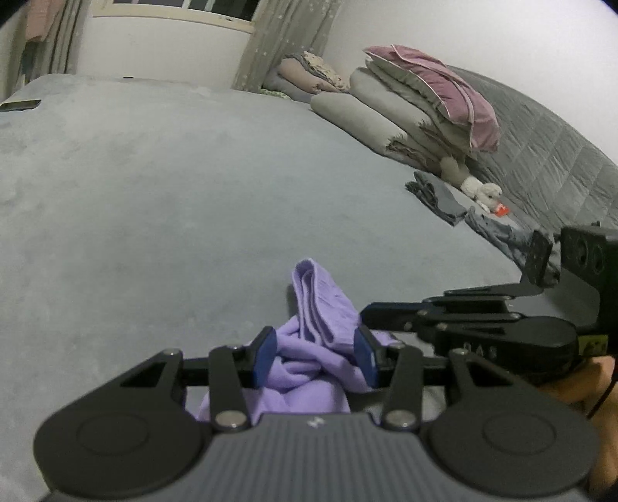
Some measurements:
Tell me if the point at (x=236, y=115) is nearer to the camera than 200 centimeters. Return a boolean. true
Tell me if the point at (x=355, y=95) is nearer to the camera than 58 centimeters. Return a boolean. false
Tell me if the point at (x=279, y=43) is nearer to the camera than 300 centimeters. Return a boolean. true
Tell me if the point at (x=240, y=103) is nearer to the camera than 50 centimeters. Return a boolean. false
Tell me if the point at (x=372, y=289) is nearer to the camera than 20 centimeters. Return a boolean. false
Tell me if the point at (x=423, y=137) is nearer to the camera than 200 centimeters. Return a boolean. true
What's the range from the camera to the point at (x=522, y=168), in centimeters? 112.5 centimeters
